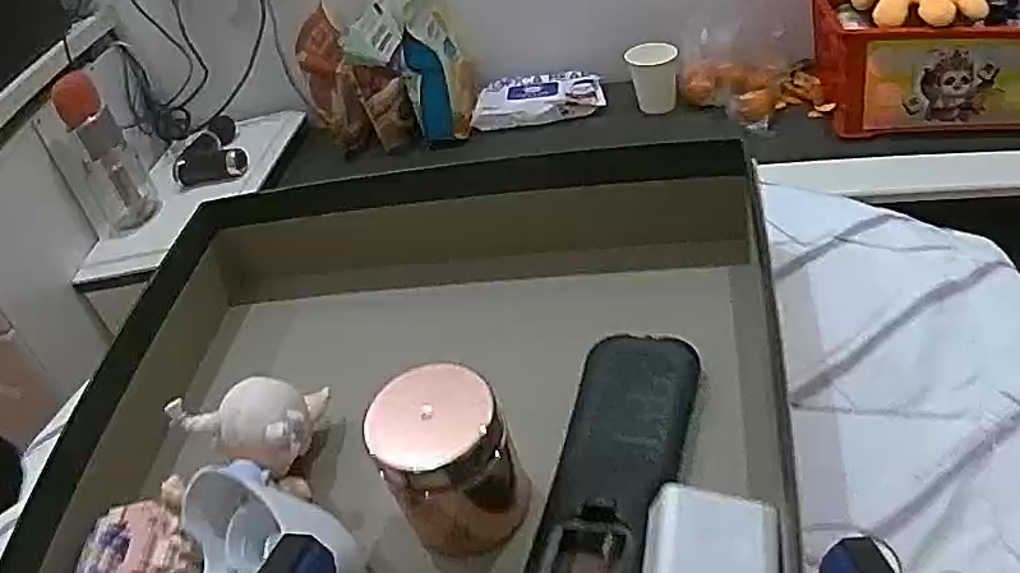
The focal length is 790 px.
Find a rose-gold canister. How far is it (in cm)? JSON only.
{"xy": [434, 430], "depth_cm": 23.2}
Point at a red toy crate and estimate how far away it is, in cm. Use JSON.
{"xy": [909, 79], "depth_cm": 86.1}
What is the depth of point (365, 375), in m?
0.33
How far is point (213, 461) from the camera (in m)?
0.31
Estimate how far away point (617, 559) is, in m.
0.24
